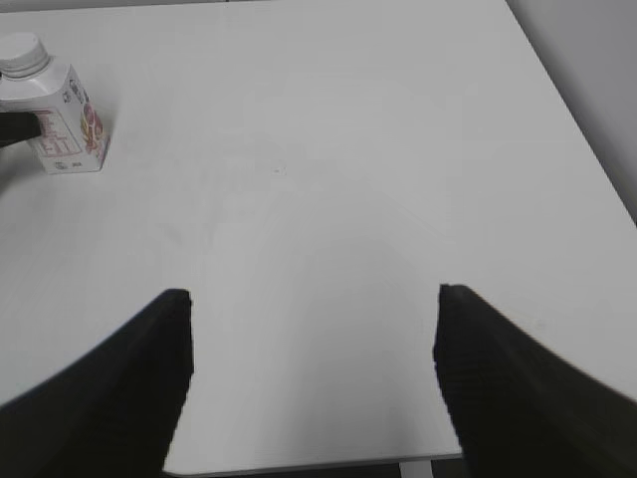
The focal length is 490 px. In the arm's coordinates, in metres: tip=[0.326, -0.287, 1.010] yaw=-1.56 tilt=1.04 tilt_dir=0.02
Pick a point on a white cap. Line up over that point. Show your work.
White cap: pixel (23, 54)
Spot straight below the gripper: (316, 472)
Error right in the picture: about -0.226 m
Error up in the picture: about 0.288 m
Picture right, in the arm's axes = (cos(yaw), sin(yaw)) = (cos(-1.56), sin(-1.56)) = (0.011, -1.000)
Picture up, in the arm's axes = (-sin(yaw), cos(yaw)) = (1.000, 0.011)
Move = error right * picture right + error up * picture up = -0.226 * (0.011, -1.000) + 0.288 * (1.000, 0.011) = (0.286, 0.229) m
Goal = tip + move = (0.326, -0.287) + (0.286, 0.229) = (0.612, -0.058) m
Distance to move = sqrt(0.286^2 + 0.229^2) = 0.366 m
Already lined up (within 0.02 m)? 0.366 >= 0.02, so no
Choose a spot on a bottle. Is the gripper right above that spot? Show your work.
Bottle: pixel (41, 84)
Spot straight below the gripper: (316, 472)
Error right in the picture: about -0.218 m
Error up in the picture: about 0.277 m
Picture right, in the arm's axes = (cos(yaw), sin(yaw)) = (cos(-1.56), sin(-1.56)) = (0.011, -1.000)
Picture up, in the arm's axes = (-sin(yaw), cos(yaw)) = (1.000, 0.011)
Move = error right * picture right + error up * picture up = -0.218 * (0.011, -1.000) + 0.277 * (1.000, 0.011) = (0.275, 0.221) m
Goal = tip + move = (0.326, -0.287) + (0.275, 0.221) = (0.601, -0.066) m
Distance to move = sqrt(0.275^2 + 0.221^2) = 0.353 m
Lined up (within 0.02 m)? 0.353 >= 0.02, so no
